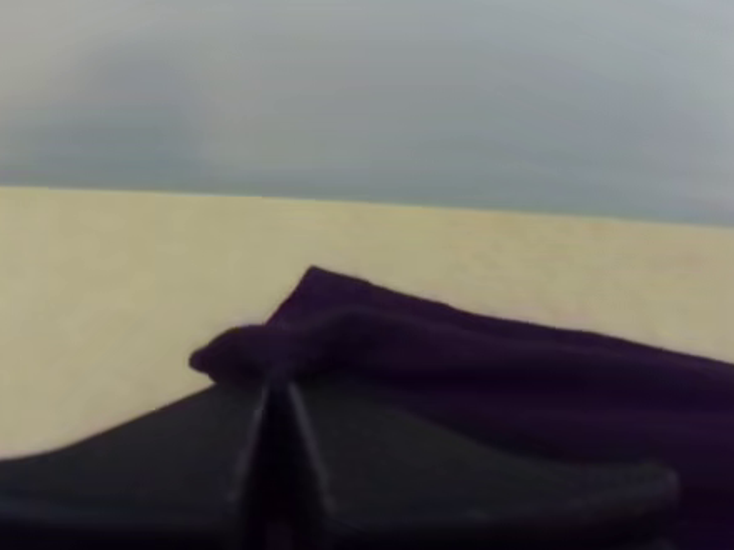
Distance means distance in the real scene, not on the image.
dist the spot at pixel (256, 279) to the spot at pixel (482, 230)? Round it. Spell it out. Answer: eleven centimetres
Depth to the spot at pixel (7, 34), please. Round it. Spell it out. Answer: thirty centimetres
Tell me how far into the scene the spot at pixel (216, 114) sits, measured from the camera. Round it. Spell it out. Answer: thirty-seven centimetres
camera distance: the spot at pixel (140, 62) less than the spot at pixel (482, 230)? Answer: no
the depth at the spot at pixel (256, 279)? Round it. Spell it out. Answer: twenty-three centimetres
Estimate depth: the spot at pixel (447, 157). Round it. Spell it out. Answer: forty-one centimetres
